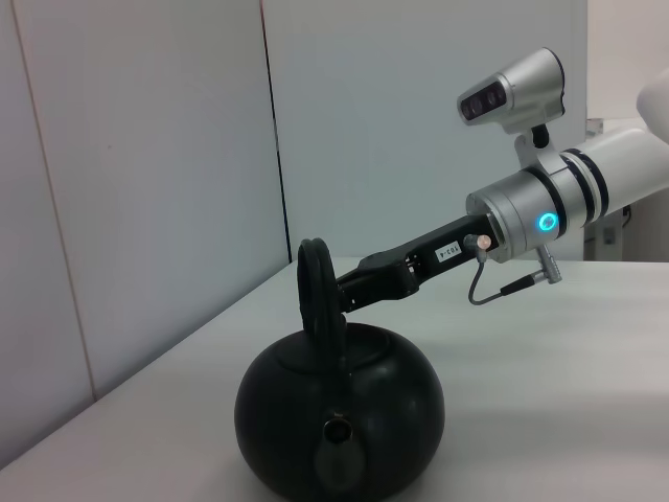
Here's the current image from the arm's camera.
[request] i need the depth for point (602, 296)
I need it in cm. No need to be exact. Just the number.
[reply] 68
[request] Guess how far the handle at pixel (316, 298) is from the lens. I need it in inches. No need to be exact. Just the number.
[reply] 15
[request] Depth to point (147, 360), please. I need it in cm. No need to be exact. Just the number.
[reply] 65
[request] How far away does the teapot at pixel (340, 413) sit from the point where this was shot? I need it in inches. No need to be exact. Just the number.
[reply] 14
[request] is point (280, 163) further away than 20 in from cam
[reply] Yes.
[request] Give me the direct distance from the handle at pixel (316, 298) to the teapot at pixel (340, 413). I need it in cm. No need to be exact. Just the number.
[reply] 7
